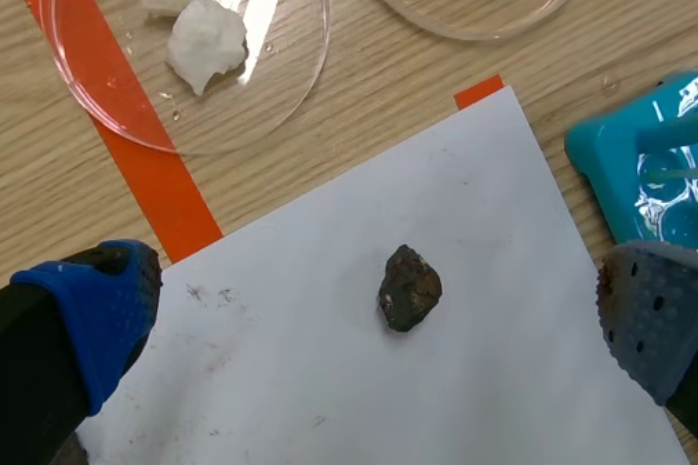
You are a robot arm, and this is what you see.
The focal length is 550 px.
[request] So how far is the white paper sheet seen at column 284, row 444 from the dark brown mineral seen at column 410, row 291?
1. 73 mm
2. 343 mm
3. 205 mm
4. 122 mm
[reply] 1.
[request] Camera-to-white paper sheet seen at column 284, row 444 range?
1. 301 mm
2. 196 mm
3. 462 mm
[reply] 2.
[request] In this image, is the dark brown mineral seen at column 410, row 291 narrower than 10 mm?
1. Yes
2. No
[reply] 2.
